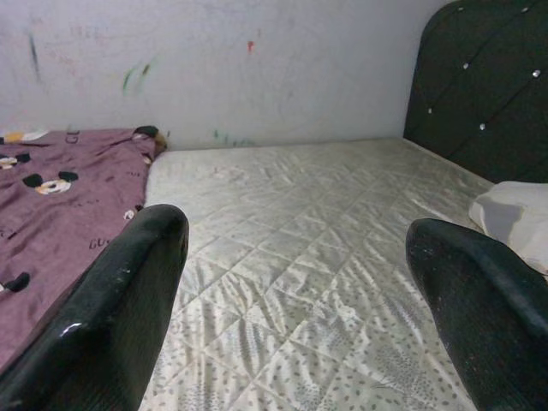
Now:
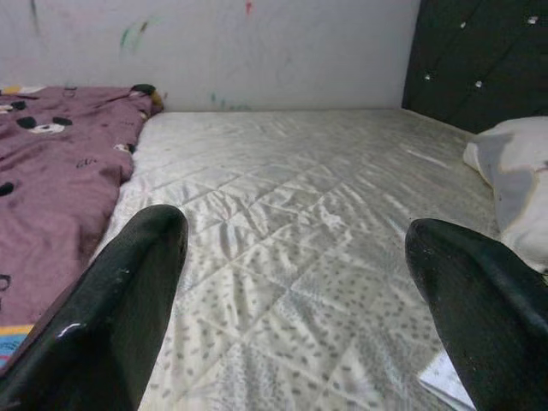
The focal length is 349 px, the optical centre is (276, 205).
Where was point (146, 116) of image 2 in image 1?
[150, 161]
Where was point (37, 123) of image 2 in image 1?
[43, 180]
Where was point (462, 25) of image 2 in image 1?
[465, 66]
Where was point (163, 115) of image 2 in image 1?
[166, 155]
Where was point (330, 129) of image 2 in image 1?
[334, 172]
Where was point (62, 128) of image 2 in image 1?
[69, 186]
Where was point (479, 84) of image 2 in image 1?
[482, 127]
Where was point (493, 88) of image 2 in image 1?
[497, 133]
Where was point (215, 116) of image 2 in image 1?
[219, 156]
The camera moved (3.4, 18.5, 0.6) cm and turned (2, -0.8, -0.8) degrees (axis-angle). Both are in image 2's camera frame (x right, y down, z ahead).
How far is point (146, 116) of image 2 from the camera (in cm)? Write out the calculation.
Same point in image 1: (150, 161)
Lens distortion: small
Without the rotation = (150, 161) rotated by (-2, 0.8, 0.8) degrees = (156, 172)
Disparity in y = 172 - 116 = 56 px
Pixels from centre = 172 - 205 = -33 px
Depth = (focal length * move down - pixels from centre * move ahead) / disparity = (349 * 18.5 - (-33) * 0.6) / 56 = (6456.5 - (-19.8)) / 56 = 6476.3 / 56 = 115.6 cm
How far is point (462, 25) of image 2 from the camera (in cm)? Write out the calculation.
Same point in image 1: (465, 66)
Lens distortion: small
Without the rotation = (465, 66) rotated by (-2, 0.8, 0.8) degrees = (471, 82)
Disparity in y = 82 - 25 = 57 px
Pixels from centre = 82 - 205 = -123 px
Depth = (focal length * move down - pixels from centre * move ahead) / disparity = (349 * 18.5 - (-123) * 0.6) / 57 = (6456.5 - (-73.8)) / 57 = 6530.3 / 57 = 114.6 cm
